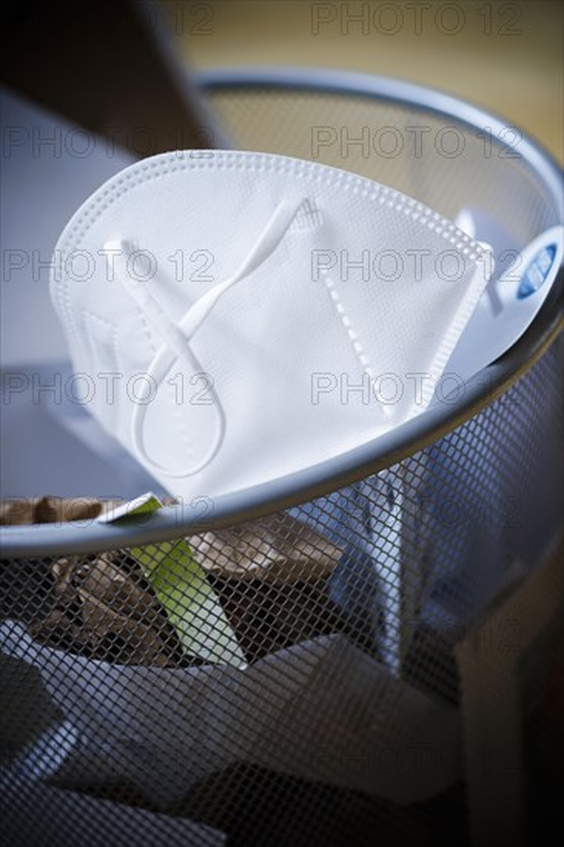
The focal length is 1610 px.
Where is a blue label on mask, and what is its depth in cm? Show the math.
Position in the image: (537, 271)
Opposite edges: (520, 299), (553, 245)
Span in pixels = sqrt((553 - 520)^2 + (299 - 245)^2) = 63 px
Actual span: about 2.4 cm
Distance = focal length * actual span / span in pixels = 1610 * 2.4 / 63 = 61.3 cm
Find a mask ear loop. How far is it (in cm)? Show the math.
Position in the image: (188, 330)
Opposite edges: (139, 456), (284, 200)
Span in pixels = sqrt((284 - 139)^2 + (456 - 200)^2) = 294 px
Actual span: about 10.1 cm
Distance = focal length * actual span / span in pixels = 1610 * 10.1 / 294 = 55.3 cm
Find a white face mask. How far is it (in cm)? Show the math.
Position in the image: (258, 311)
Opposite edges: (63, 324), (476, 299)
Span in pixels = sqrt((476 - 63)^2 + (324 - 299)^2) = 414 px
Actual span: about 14.5 cm
Distance = focal length * actual span / span in pixels = 1610 * 14.5 / 414 = 56.4 cm
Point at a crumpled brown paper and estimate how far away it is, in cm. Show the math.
Position in the image: (107, 613)
Opposite edges: (54, 585), (181, 652)
Span in pixels = sqrt((181 - 54)^2 + (652 - 585)^2) = 144 px
Actual span: about 4.8 cm
Distance = focal length * actual span / span in pixels = 1610 * 4.8 / 144 = 53.7 cm
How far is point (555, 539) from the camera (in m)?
0.645
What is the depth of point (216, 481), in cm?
58.2
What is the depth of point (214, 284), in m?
0.557
